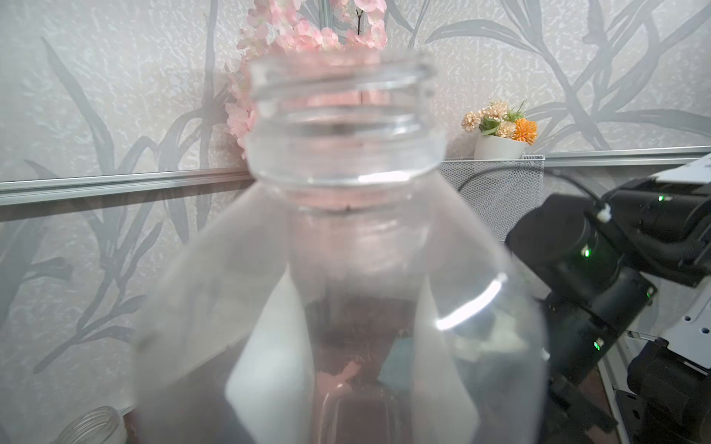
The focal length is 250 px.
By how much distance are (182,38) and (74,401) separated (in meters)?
0.67

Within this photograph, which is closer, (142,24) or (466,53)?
(142,24)

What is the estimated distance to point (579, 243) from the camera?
0.19m

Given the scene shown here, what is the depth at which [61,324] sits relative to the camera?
1.337 feet

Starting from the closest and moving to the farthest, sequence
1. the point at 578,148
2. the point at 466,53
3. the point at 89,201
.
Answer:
the point at 89,201
the point at 578,148
the point at 466,53

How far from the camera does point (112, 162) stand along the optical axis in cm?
44.6

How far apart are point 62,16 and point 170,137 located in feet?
0.66

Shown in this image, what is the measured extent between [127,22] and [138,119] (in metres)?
0.16

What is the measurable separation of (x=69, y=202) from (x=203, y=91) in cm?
31.7

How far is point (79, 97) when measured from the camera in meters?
0.41

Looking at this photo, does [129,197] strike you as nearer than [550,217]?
No

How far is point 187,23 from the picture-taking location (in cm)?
52.9

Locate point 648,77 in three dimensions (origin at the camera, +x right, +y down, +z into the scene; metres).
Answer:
(0.593, -0.271, 0.499)

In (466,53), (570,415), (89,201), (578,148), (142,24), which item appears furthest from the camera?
(466,53)

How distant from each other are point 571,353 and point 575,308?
0.04 m

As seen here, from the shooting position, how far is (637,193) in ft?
0.63

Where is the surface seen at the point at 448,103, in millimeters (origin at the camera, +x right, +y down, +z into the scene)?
(264, -310, 697)

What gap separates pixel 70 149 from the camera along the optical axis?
1.325 ft

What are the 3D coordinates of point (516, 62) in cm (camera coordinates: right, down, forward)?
(39.3, -36.1, 60.1)

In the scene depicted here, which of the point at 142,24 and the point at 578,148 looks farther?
the point at 578,148

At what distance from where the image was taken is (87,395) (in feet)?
1.43

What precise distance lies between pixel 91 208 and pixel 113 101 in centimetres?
18.1

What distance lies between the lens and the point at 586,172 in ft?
1.82
